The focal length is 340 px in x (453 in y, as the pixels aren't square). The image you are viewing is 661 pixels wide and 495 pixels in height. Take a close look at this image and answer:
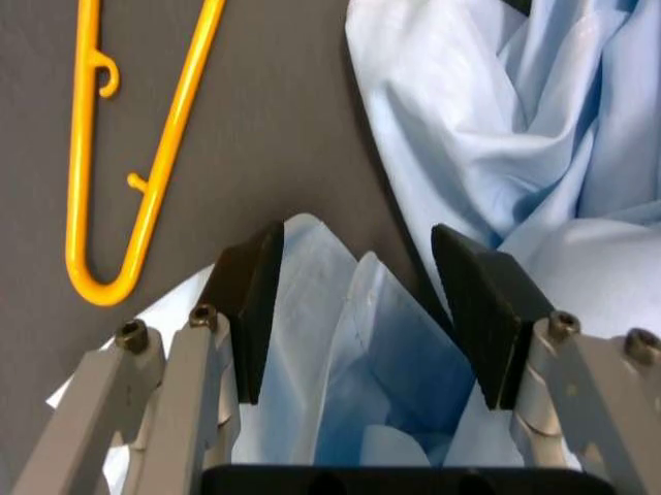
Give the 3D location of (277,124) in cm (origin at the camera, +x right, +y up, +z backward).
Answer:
(-3.2, 6.1, -21.7)

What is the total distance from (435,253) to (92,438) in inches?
4.85

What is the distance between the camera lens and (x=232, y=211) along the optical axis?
0.727ft

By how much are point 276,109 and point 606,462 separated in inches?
7.95

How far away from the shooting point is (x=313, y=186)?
0.704 ft

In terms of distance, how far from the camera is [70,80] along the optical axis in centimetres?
23.8

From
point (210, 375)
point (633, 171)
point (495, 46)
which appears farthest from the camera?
point (495, 46)

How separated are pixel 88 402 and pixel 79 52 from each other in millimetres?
223

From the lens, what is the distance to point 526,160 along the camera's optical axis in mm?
148

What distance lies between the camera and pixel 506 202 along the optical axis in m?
0.156

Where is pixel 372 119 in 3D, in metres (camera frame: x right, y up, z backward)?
(0.025, 0.053, -0.183)

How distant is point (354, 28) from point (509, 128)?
94 millimetres

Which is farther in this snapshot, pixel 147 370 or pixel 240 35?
pixel 240 35

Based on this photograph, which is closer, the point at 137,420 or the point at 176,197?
the point at 137,420

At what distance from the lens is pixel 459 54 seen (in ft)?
0.561

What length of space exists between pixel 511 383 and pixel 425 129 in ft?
0.327

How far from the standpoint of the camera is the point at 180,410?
0.068 meters

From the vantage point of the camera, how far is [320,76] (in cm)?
21.3

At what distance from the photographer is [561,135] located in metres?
0.144

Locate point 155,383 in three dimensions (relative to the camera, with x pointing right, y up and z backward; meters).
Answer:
(-0.047, -0.027, -0.091)

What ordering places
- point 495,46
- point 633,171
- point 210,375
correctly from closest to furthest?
point 210,375
point 633,171
point 495,46

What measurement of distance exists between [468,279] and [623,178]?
0.298ft

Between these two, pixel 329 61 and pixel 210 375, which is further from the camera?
pixel 329 61
